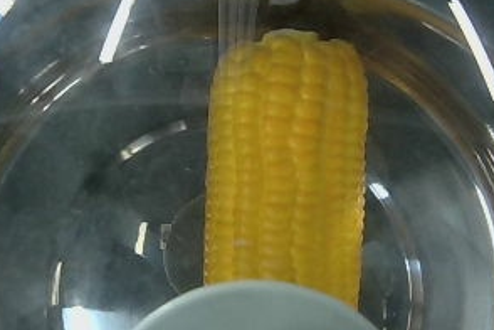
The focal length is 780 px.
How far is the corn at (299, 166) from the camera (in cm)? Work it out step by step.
Physical size ≈ 4.7 cm
Edges: (207, 163), (363, 169)
Size in the image = √((363 − 207)² + (169 − 163)²) = 156 px
Depth = focal length × physical size ÷ size in the image = 780 × 4.7 ÷ 156 = 23.5 cm
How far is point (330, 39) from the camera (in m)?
0.228
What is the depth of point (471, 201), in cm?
25.5
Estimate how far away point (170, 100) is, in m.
0.270
